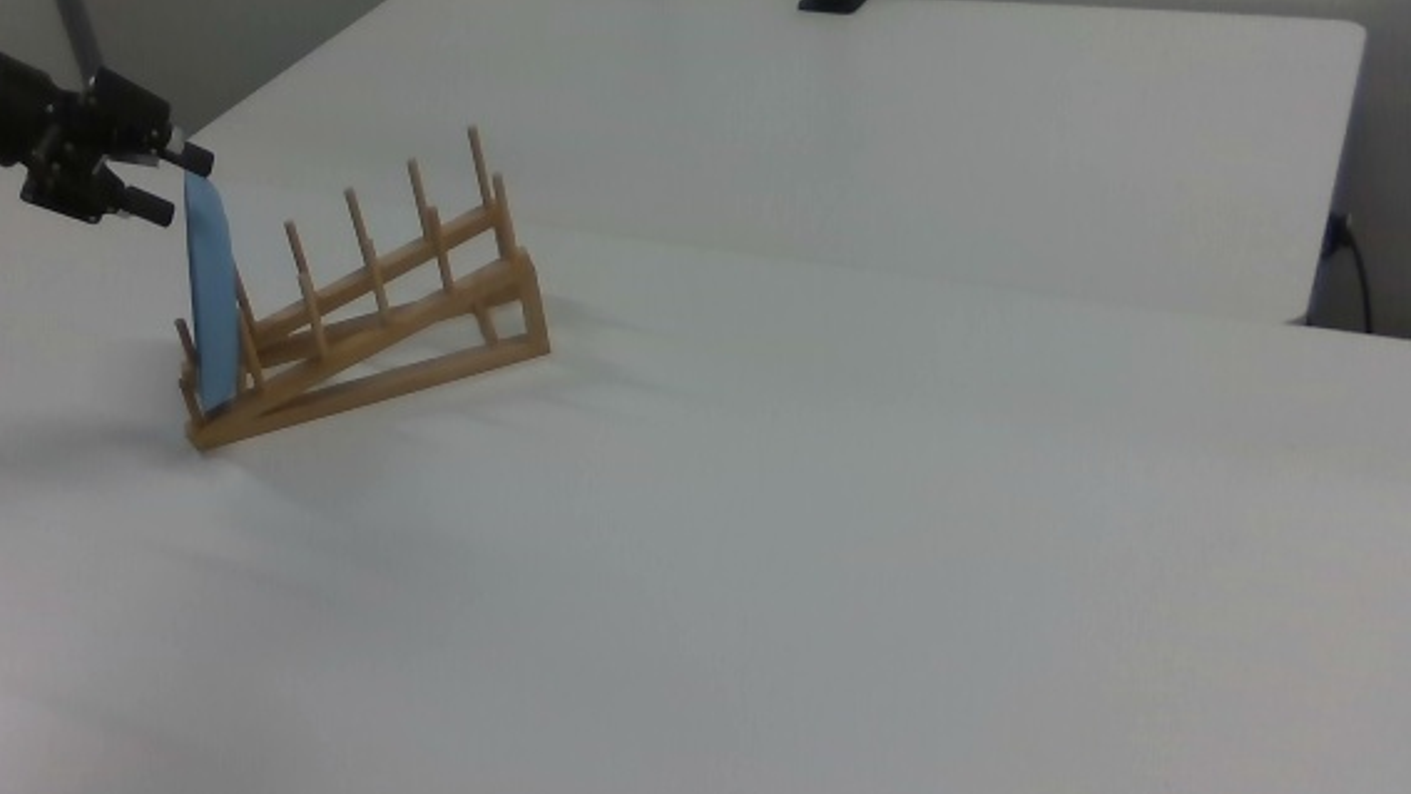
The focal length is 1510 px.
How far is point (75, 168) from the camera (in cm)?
111.5
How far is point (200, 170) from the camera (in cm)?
112.1
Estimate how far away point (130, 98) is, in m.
1.076
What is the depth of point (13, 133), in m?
1.056
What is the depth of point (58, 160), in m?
1.101
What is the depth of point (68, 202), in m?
1.145
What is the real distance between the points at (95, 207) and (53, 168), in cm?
5.8
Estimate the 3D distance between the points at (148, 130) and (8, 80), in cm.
9.8
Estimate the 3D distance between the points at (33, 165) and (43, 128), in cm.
4.4
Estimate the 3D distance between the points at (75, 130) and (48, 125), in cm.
1.9
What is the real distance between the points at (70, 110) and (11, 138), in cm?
4.5
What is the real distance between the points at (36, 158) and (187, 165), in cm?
10.9
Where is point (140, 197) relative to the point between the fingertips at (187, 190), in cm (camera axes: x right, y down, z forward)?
-3.9, 0.5, 0.8
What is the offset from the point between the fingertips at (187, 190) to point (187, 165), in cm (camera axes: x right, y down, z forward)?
1.0, -1.5, -3.7
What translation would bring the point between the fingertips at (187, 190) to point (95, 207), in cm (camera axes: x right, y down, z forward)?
-7.1, 1.3, 0.1
